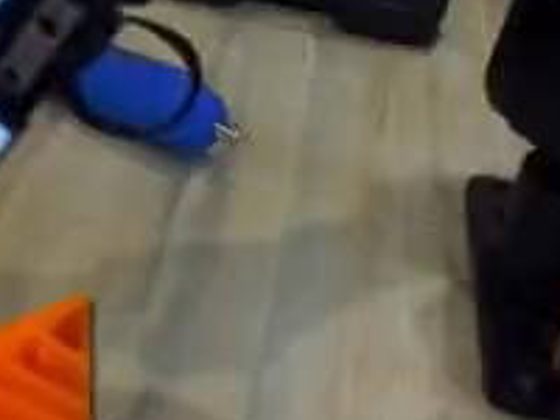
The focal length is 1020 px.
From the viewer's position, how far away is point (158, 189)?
0.566 m

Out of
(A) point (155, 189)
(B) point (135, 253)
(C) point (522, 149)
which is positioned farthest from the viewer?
(C) point (522, 149)

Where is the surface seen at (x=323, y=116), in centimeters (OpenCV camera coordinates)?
(2.6, -6.0, 68.2)

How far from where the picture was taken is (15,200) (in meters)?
0.532

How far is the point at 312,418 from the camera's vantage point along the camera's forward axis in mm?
429

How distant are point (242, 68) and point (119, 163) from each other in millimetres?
174

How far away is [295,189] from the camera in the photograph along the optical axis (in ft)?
1.945

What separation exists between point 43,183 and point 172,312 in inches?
5.02

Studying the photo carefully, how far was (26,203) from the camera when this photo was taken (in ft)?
1.742

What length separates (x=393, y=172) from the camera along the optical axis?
2.077 feet

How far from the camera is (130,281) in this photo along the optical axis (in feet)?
1.603

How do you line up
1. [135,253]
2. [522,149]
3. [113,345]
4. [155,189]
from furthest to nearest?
[522,149] → [155,189] → [135,253] → [113,345]

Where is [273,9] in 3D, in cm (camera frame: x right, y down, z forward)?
(-0.8, -15.8, 83.3)

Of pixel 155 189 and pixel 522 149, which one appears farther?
pixel 522 149

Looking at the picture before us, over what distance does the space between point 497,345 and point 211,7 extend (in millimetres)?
435

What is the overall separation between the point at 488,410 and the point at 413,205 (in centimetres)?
16.8

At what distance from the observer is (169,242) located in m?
0.524

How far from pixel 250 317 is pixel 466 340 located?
0.102 meters

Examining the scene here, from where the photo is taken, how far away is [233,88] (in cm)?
69.9

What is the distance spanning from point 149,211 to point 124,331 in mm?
106

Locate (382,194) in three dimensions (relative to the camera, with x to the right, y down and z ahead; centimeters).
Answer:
(5.6, -0.8, 60.7)

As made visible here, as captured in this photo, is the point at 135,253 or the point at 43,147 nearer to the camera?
the point at 135,253
